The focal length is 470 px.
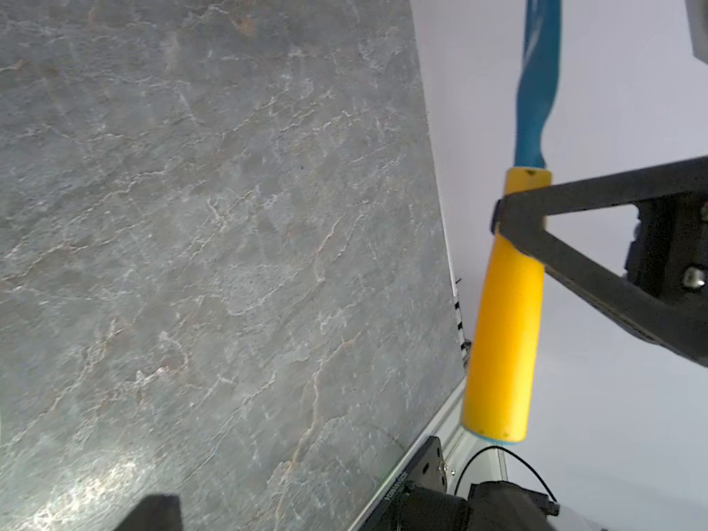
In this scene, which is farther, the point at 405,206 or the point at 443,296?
the point at 443,296

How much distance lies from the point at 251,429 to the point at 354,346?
5.35 inches

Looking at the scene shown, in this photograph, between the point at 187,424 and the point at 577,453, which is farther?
the point at 577,453

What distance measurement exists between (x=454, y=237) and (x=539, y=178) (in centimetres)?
50.3

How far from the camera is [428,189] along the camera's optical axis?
591 millimetres

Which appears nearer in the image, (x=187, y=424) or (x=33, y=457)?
(x=33, y=457)

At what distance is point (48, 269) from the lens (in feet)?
0.738

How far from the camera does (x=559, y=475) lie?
728mm

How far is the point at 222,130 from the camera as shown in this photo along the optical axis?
0.321 m

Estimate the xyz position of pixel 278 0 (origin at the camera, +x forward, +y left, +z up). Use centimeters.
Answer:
(37.4, 6.2, 20.1)

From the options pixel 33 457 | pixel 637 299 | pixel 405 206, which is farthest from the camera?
pixel 405 206

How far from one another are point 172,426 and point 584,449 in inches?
24.56

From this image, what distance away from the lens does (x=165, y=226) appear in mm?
280

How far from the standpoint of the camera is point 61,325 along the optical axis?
230mm

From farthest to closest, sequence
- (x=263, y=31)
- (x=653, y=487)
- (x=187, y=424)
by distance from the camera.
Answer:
(x=653, y=487)
(x=263, y=31)
(x=187, y=424)

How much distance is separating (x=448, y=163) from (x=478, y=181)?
0.148 feet

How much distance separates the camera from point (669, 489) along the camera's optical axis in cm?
66.6

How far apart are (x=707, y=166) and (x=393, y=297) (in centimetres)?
37.2

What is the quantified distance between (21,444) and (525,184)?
0.243 m

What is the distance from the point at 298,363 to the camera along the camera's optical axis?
0.376m

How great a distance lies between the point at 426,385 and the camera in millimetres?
559

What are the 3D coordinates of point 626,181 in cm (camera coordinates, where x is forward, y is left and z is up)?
(15.5, -8.6, 2.5)

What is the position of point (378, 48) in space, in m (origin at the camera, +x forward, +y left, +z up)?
(0.505, -0.025, 0.219)
